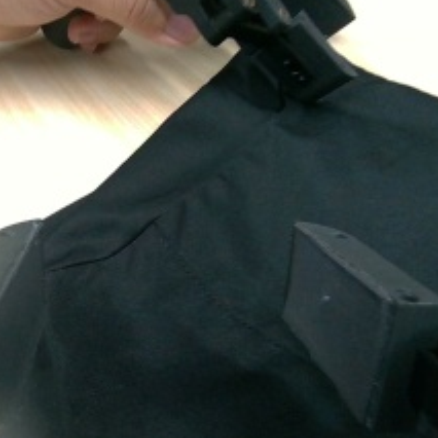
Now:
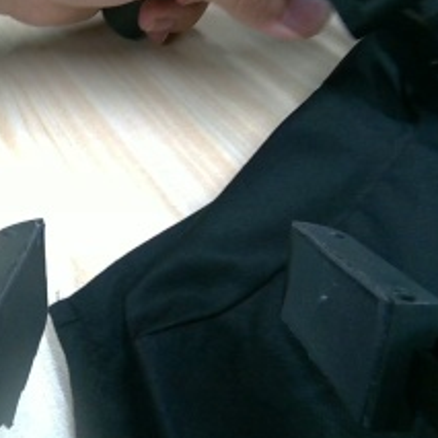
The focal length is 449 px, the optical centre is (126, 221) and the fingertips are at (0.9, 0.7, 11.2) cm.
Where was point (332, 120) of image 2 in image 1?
[209, 110]
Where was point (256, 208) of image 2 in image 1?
[144, 179]
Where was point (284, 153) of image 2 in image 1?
[170, 136]
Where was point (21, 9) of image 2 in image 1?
out of view
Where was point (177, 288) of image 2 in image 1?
[77, 240]
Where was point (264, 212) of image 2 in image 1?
[150, 182]
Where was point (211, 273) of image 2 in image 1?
[103, 227]
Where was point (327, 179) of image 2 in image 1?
[203, 156]
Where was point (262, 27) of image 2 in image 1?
[152, 38]
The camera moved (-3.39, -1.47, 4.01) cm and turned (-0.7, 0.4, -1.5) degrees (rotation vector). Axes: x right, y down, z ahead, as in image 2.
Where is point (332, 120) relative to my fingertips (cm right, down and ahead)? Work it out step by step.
In image 1: (209, 110)
Lens distortion: small
Corrected for the turn = (209, 110) rotated by (0.7, -0.4, 1.5) degrees = (209, 106)
Disparity in x = 209 − 332 = -123 px
Pixels from centre = 209 − 126 = 83 px
Depth = (focal length × move right − pixels from centre × move ahead) ÷ disparity = (449 × (-3.39) − 83 × 4.01) ÷ (-123) = (-1522.11 − 332.83) ÷ (-123) = -1854.94 ÷ (-123) = 15.1 cm
Right of the camera = (x − centre x) × depth ÷ focal length = (332 − 126) × 15.1 ÷ 449 = 6.9 cm
Down from the camera = (y − centre y) × depth ÷ focal length = (120 − 221) × 15.1 ÷ 449 = -3.4 cm
Offset = (right, down, depth) − fingertips = (6.9, -3.4, 15.1) − (0.9, 0.7, 11.2) = (6.0, -4.1, 3.9) cm
If I closed now, would that point be between the fingertips? no
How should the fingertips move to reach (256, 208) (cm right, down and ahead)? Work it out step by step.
In image 1: (144, 179)
Lens distortion: small
Corrected for the turn = (144, 179) rotated by (0.7, -0.4, 1.5) degrees = (142, 174)
Disparity in x = 142 − 256 = -114 px
Pixels from centre = 142 − 126 = 16 px
Depth = (focal length × move right − pixels from centre × move ahead) ÷ disparity = (449 × (-3.39) − 16 × 4.01) ÷ (-114) = (-1522.11 − 64.16) ÷ (-114) = -1586.27 ÷ (-114) = 13.9 cm
Right of the camera = (x − centre x) × depth ÷ focal length = (256 − 126) × 13.9 ÷ 449 = 4.0 cm
Down from the camera = (y − centre y) × depth ÷ focal length = (208 − 221) × 13.9 ÷ 449 = -0.4 cm
Offset = (right, down, depth) − fingertips = (4.0, -0.4, 13.9) − (0.9, 0.7, 11.2) = (3.1, -1.1, 2.7) cm
If I closed now, would that point be between the fingertips? no
